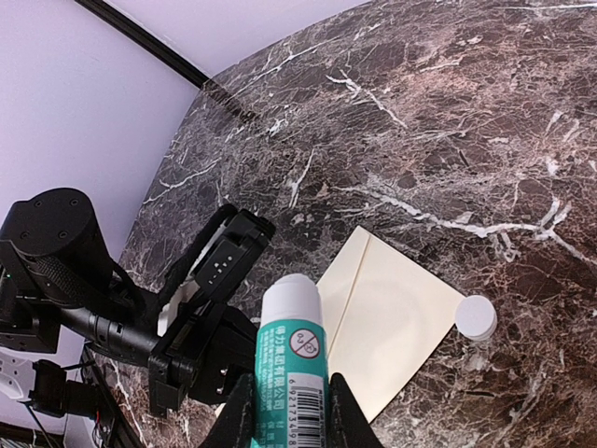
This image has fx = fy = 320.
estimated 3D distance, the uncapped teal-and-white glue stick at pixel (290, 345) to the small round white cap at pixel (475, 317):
0.118 m.
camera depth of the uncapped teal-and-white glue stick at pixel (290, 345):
0.088 m.
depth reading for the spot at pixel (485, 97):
0.217 m.
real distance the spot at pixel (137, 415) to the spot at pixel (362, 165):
0.426 m.
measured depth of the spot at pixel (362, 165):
0.280 m.
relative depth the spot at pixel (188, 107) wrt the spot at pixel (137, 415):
0.425 m.
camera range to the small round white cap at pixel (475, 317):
0.149 m.
